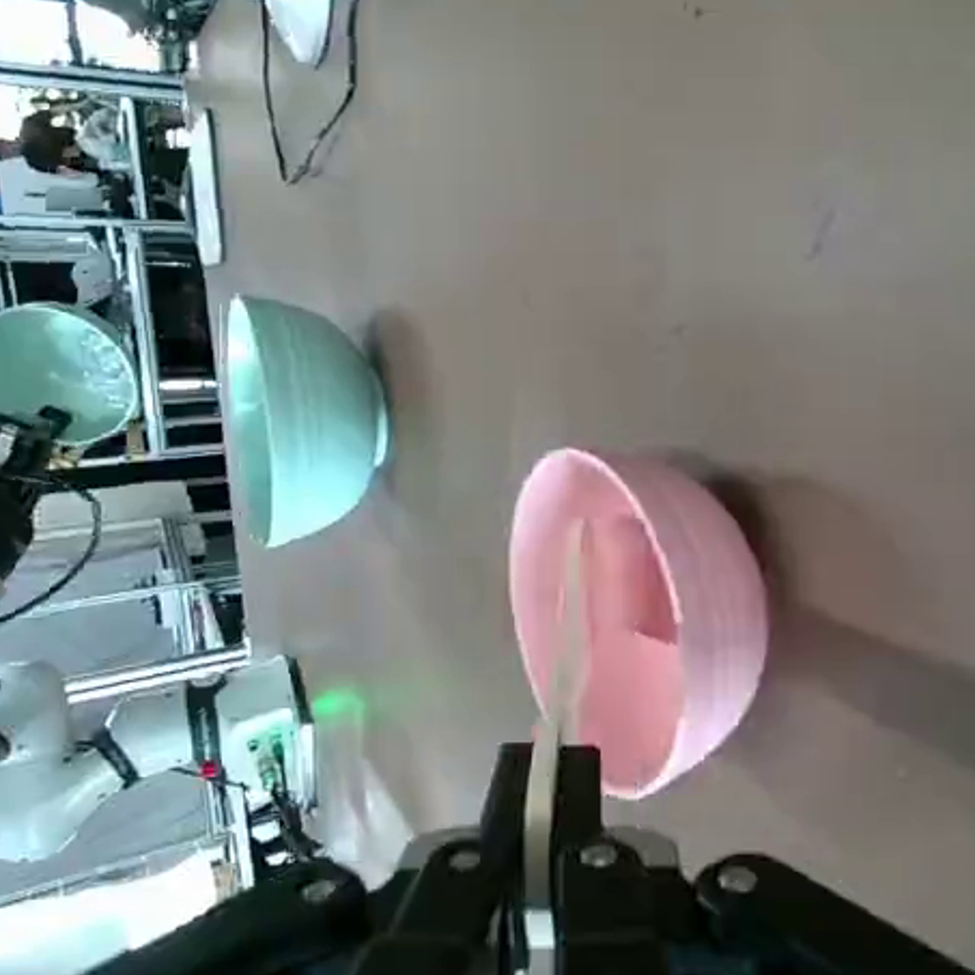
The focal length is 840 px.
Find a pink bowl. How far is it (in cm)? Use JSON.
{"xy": [670, 571], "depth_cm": 23.7}
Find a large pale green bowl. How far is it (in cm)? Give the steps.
Pixel: (306, 399)
Edges: (291, 305), (323, 525)
Apparent size = √((323 - 291)² + (525 - 305)²) = 222 px
Physical size ≈ 16.4 cm
Depth = focal length × physical size / apparent size = 840 × 16.4 / 222 = 62.1 cm
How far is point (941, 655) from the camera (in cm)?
22.9
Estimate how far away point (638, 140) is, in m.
0.323
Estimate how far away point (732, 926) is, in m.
0.095
